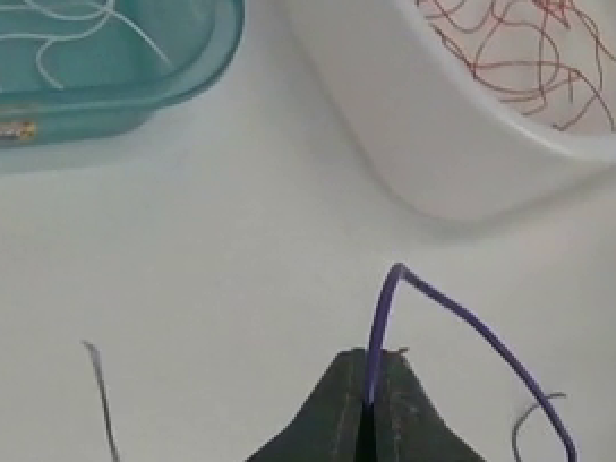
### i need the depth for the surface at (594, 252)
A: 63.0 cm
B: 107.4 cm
A

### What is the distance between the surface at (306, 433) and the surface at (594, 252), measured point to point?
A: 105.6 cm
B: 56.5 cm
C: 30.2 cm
B

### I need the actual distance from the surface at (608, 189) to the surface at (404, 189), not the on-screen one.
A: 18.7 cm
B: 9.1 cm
A

